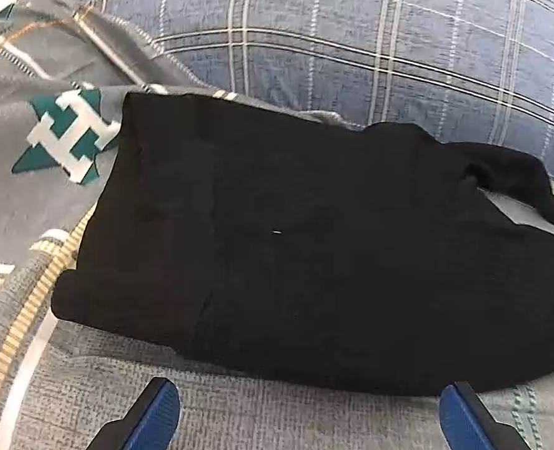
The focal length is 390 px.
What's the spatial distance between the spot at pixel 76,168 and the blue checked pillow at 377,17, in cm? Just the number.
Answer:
32.9
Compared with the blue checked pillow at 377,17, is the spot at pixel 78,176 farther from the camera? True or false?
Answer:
false
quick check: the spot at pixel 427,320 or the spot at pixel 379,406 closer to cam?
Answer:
spot at pixel 379,406
